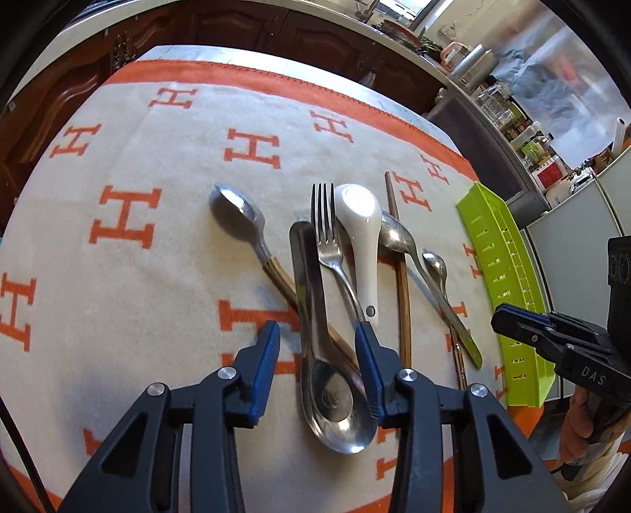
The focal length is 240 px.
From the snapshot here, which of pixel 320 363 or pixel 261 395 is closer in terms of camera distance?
pixel 261 395

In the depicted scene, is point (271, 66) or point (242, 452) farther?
point (271, 66)

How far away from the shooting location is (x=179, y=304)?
4.44 inches

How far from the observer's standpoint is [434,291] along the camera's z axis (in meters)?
0.19

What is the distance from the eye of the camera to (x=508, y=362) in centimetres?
20.2

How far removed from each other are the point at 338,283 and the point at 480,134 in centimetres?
92.5

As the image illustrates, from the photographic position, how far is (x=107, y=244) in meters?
0.10

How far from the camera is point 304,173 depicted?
0.614 ft

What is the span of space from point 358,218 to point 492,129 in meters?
0.86

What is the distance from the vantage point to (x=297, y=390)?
12.0 centimetres

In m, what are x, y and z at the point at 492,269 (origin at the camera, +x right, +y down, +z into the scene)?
(0.218, 0.003, 0.237)

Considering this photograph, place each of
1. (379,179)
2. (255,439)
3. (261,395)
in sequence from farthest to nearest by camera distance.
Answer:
(379,179) → (255,439) → (261,395)

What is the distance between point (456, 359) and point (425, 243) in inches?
4.48

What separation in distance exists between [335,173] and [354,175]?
0.071ft

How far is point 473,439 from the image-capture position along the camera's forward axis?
45 millimetres

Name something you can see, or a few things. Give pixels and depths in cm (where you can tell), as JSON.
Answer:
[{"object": "white ceramic spoon", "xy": [357, 201], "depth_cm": 17.4}, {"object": "window", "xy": [407, 5]}, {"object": "steel ladle", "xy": [335, 399], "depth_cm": 11.4}]

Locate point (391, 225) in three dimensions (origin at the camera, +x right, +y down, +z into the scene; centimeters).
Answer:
(6.1, -3.2, 18.2)

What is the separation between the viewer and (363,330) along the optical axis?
0.11 m
